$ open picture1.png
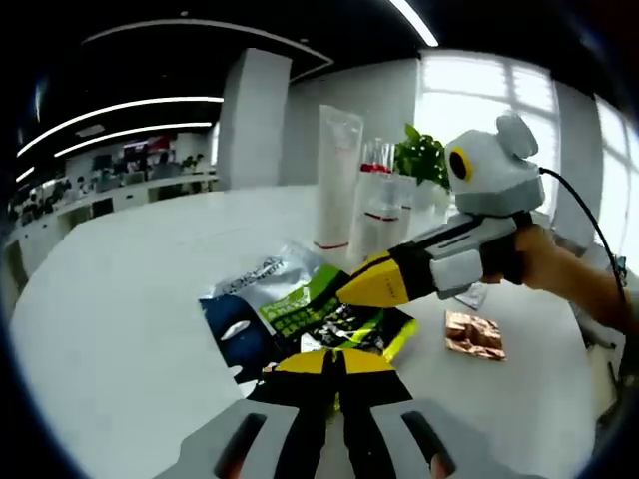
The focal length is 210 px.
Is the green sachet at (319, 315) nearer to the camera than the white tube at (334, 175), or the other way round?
The green sachet
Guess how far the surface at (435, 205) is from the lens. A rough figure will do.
79cm
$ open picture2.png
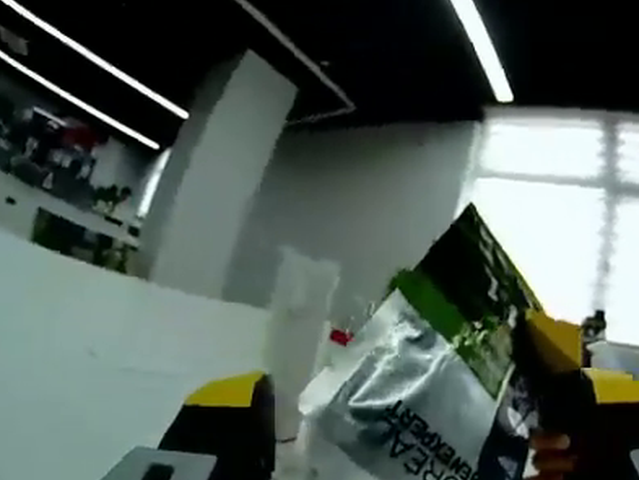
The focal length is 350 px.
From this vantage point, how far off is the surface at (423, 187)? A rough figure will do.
265cm
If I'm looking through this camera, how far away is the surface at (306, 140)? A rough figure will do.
379cm
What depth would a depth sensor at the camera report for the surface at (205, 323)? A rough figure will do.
72cm
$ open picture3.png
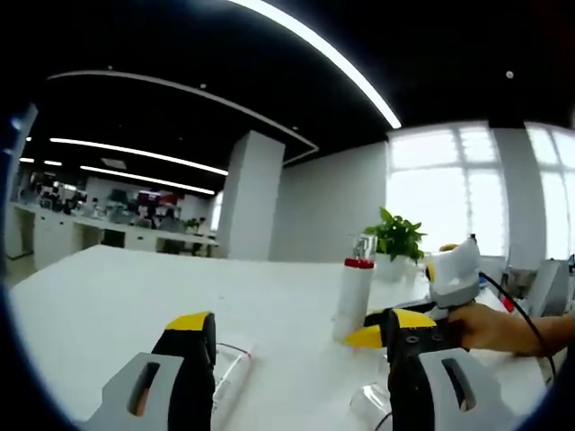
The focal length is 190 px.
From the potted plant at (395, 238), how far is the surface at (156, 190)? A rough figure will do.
527cm
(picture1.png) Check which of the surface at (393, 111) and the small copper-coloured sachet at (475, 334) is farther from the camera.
The surface at (393, 111)
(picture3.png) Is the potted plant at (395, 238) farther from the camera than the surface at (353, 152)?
No
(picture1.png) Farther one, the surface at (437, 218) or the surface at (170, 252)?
The surface at (437, 218)
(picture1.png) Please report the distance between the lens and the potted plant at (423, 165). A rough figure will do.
75cm
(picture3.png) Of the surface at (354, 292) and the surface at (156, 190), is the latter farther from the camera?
Yes
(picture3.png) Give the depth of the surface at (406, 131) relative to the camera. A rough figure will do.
222cm
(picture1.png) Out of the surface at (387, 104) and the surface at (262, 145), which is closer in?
The surface at (387, 104)
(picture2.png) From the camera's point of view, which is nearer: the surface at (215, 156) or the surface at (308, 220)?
The surface at (215, 156)
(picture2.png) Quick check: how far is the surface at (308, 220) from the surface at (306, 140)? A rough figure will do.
102cm
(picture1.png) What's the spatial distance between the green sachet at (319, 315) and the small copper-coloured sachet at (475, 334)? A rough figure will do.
15cm
